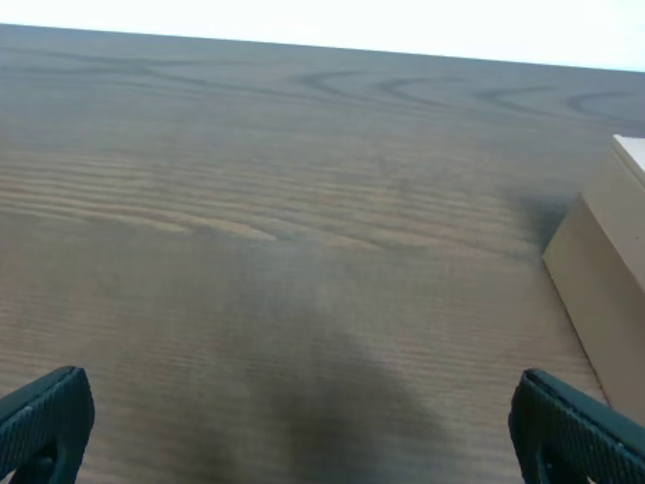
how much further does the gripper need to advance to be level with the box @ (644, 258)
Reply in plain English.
The along-axis distance from the fingertips to the box @ (644, 258) works out to 5 inches.
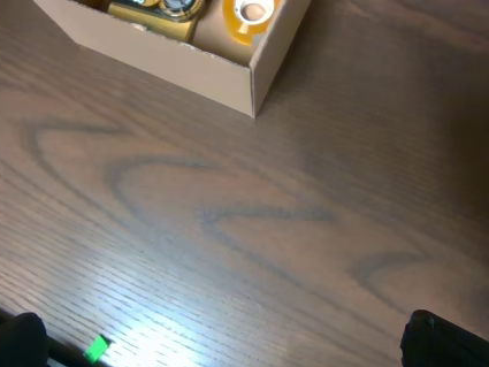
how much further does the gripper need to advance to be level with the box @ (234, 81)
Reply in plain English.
The along-axis distance from the fingertips to the box @ (234, 81) works out to 8 inches.
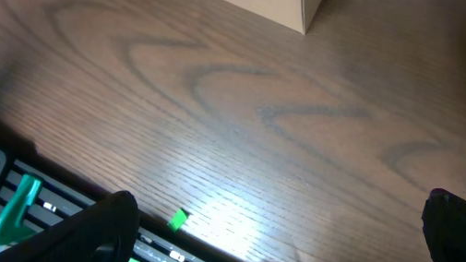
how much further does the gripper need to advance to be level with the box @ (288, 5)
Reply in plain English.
The along-axis distance from the fingertips to the box @ (288, 5) works out to 8 inches.
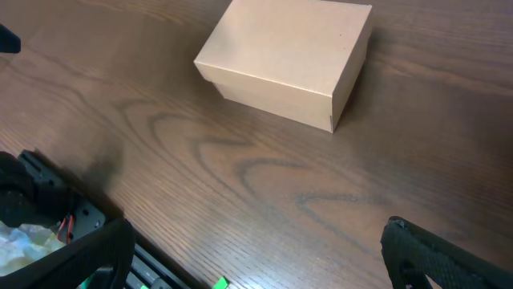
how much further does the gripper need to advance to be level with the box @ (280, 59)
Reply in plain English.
The along-axis distance from the fingertips to the box @ (280, 59) works out to 10 inches.
